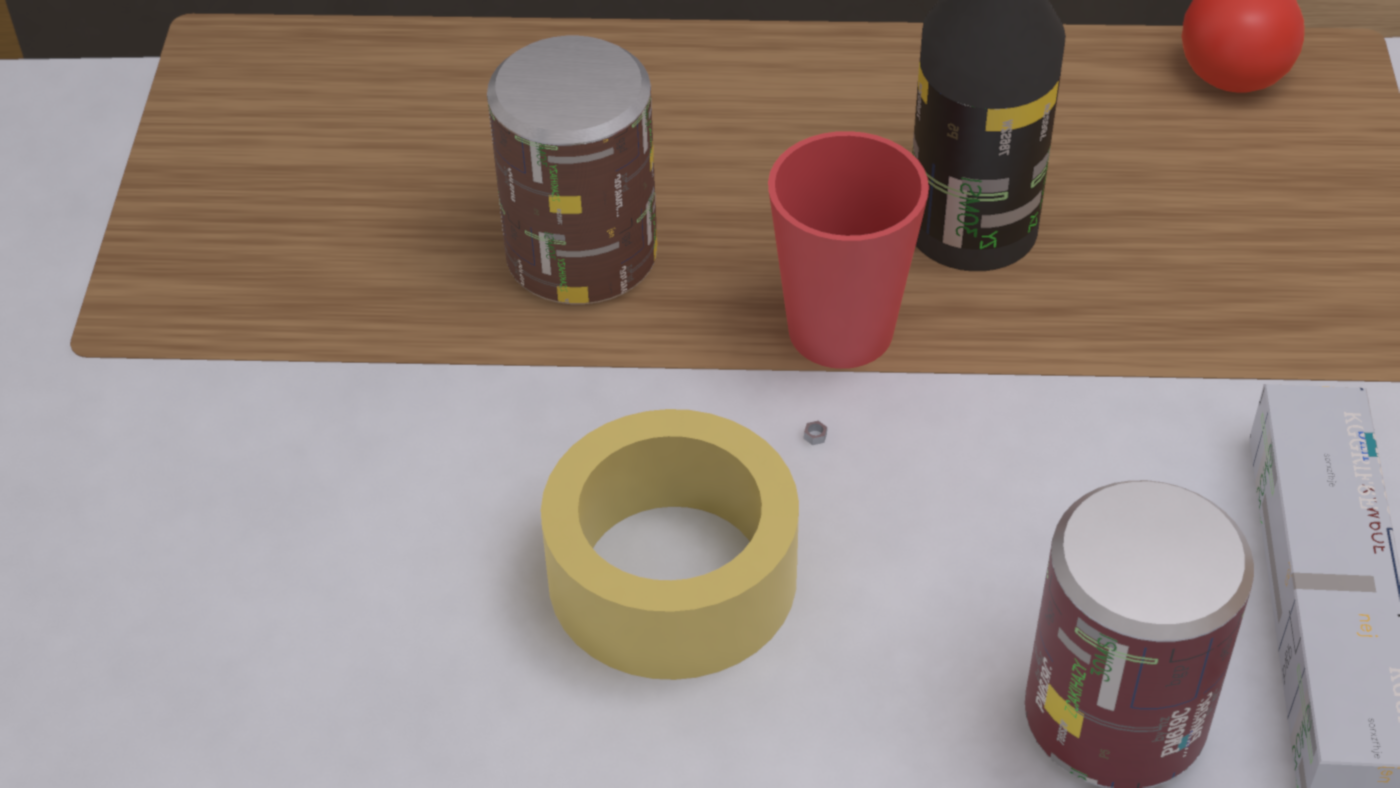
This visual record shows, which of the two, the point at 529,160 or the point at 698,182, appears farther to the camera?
the point at 698,182

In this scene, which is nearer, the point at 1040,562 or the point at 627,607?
the point at 627,607

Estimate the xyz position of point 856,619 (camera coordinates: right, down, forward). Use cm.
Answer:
(6.6, 9.5, 90.9)

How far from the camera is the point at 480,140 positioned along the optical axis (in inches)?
43.77

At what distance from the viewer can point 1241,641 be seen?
0.899 metres

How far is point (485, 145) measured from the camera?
43.67 inches

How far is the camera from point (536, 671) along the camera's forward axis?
0.894 metres

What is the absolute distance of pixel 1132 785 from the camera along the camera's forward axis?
0.845 metres

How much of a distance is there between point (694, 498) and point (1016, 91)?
0.758 ft

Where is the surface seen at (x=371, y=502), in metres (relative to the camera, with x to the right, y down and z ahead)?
(-0.146, 0.048, 0.955)

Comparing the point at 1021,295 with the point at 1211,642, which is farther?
the point at 1021,295

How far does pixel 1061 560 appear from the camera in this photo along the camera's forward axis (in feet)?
2.600

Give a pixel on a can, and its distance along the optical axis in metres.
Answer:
[1135, 632], 0.773 metres

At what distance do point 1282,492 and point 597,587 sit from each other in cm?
29.0

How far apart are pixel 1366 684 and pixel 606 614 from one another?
0.982ft

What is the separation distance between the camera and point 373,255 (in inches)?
41.61

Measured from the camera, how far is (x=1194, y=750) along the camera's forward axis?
0.845 m

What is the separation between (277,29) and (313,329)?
0.754 ft
